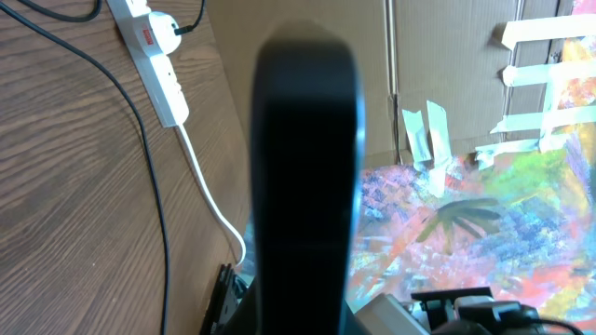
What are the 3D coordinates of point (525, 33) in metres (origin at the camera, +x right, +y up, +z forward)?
(0.572, 0.340, 0.755)

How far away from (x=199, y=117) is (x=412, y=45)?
0.56 metres

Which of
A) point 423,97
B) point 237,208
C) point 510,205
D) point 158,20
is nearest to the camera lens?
point 158,20

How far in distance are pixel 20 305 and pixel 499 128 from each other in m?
1.06

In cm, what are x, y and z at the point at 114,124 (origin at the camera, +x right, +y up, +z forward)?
(-21.2, 5.0, 34.5)

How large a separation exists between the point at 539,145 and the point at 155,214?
1.06 meters

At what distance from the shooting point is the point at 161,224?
0.41 m

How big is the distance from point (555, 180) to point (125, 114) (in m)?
1.21

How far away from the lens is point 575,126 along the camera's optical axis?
0.88 meters

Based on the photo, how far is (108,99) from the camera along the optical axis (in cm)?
34.3

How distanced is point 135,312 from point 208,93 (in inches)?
17.87

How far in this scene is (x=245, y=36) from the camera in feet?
2.53

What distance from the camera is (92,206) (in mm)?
297

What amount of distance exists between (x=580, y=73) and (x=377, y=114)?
547mm

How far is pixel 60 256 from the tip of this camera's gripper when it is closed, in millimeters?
260

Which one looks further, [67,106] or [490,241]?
[490,241]

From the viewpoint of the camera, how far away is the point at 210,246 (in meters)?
0.55

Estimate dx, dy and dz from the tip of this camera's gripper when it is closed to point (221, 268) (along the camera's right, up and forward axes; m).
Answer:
(-0.146, -0.157, 0.476)

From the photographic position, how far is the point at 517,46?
2.533ft

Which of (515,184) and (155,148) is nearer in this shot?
(155,148)

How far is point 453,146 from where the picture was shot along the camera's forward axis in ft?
2.99

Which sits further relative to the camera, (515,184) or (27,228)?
(515,184)

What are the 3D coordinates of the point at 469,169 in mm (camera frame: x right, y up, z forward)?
(541, -6, 953)

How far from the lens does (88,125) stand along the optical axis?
1.005ft

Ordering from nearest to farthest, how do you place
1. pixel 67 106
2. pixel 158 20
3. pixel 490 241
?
pixel 67 106
pixel 158 20
pixel 490 241

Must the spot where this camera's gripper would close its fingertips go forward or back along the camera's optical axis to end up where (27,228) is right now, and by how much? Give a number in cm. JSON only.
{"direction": "forward", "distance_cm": 13.7}

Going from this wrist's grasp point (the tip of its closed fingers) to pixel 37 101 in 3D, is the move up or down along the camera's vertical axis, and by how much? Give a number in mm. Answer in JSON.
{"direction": "up", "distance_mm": 90}
